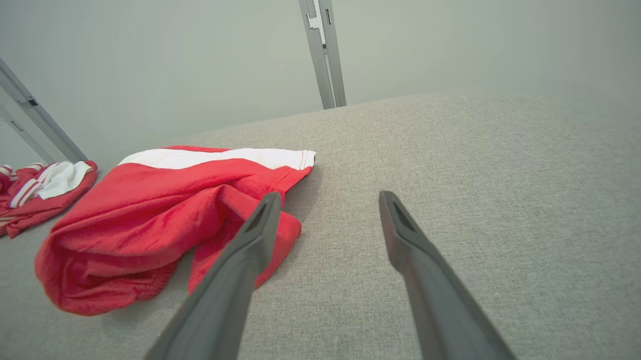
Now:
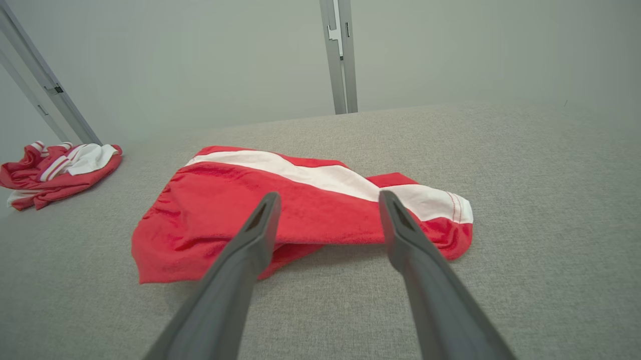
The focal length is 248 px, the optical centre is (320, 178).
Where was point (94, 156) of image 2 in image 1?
[66, 176]
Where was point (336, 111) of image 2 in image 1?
[324, 105]
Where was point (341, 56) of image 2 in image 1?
[324, 44]
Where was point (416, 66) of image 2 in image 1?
[404, 51]
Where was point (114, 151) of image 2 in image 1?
[88, 168]
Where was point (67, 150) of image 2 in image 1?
[37, 171]
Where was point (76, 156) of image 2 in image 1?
[47, 177]
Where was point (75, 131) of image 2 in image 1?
[58, 147]
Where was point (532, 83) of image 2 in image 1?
[526, 61]
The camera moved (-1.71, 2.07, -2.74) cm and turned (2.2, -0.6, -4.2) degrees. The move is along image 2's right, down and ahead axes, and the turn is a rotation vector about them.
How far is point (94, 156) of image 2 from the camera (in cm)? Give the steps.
Match in image 1: (66, 176)
Lens distortion: too large to triangulate
Depth by eye ≈ 43.0 cm
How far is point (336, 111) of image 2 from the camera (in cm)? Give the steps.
Match in image 1: (324, 105)
Lens distortion: small
Corrected for the turn = (324, 105) rotated by (-2.2, 0.6, 4.2) degrees = (331, 116)
Parallax in x = 331 - 336 = -5 px, too small to triangulate
Depth by eye ≈ 81.6 cm
